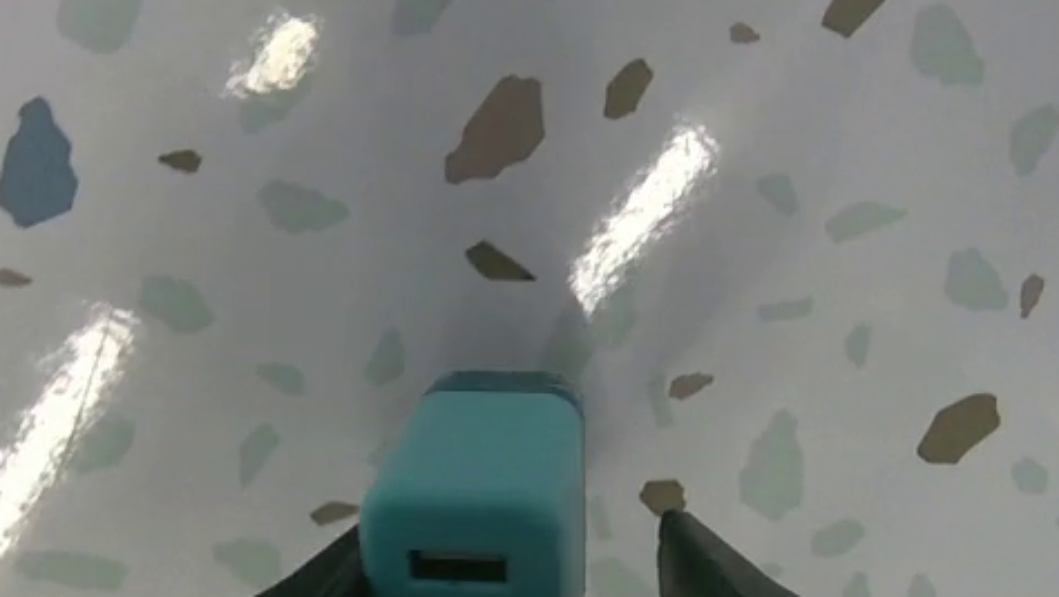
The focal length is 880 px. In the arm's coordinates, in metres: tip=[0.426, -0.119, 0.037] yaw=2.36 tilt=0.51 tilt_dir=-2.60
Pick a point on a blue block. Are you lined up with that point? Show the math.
Blue block: pixel (472, 510)
Where the gripper would land: (529, 535)
Gap right in the picture ~ -0.011 m
Gap up in the picture ~ 0.021 m
Picture right, in the arm's axes = (cos(yaw), sin(yaw)) = (cos(2.36), sin(2.36)) = (-0.710, 0.704)
Picture up, in the arm's axes = (-sin(yaw), cos(yaw)) = (-0.704, -0.710)
Move = gap right * picture right + gap up * picture up = -0.011 * (-0.710, 0.704) + 0.021 * (-0.704, -0.710) = (-0.007, -0.023) m
Goal = tip + move = (0.426, -0.119) + (-0.007, -0.023) = (0.419, -0.142) m
Distance to move = sqrt((-0.007)**2 + (-0.023)**2) = 0.024 m
Lined up (within 0.02 m)? 0.024 >= 0.02, so no
